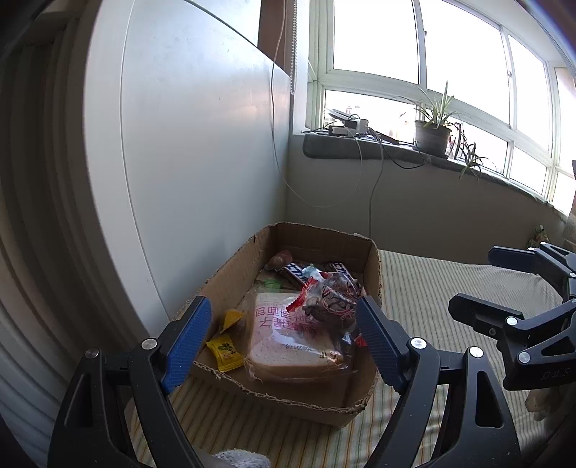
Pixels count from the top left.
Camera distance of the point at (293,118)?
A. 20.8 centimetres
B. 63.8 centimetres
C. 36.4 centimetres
B
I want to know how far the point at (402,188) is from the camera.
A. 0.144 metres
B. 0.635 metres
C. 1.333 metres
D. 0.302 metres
B
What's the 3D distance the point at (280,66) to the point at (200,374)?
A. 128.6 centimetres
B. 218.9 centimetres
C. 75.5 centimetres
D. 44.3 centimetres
C
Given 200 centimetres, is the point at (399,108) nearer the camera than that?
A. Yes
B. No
A
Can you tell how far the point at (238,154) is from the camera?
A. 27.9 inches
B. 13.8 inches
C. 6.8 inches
B
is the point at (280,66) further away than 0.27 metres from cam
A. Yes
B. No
A
